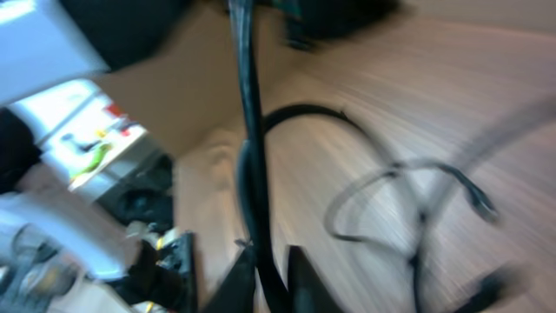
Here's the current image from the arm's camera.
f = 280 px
The estimated depth of pixel x=15, y=246 from the camera is 2.138m.
The actual distance between pixel x=62, y=138 and pixel x=387, y=68 is close to 2.401m.
Of pixel x=387, y=68 and pixel x=62, y=138, the one with the larger depth is pixel x=62, y=138.
